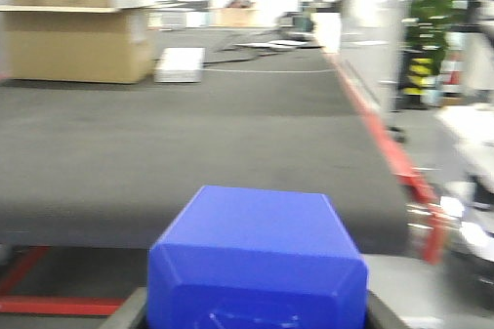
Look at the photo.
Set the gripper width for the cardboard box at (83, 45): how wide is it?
0.229 m
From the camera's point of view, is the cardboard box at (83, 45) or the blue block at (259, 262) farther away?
the cardboard box
